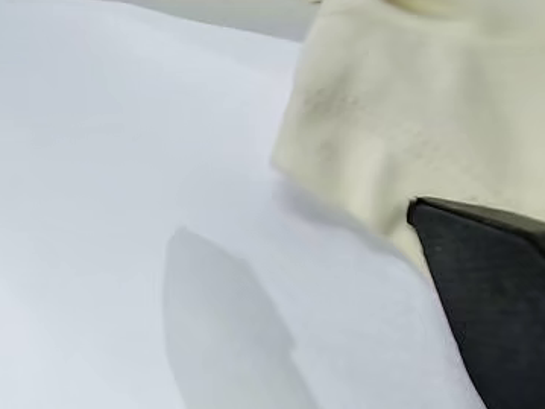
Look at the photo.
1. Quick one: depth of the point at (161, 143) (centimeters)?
approx. 16.8 cm
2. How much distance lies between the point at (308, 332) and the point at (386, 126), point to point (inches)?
approx. 2.2 in
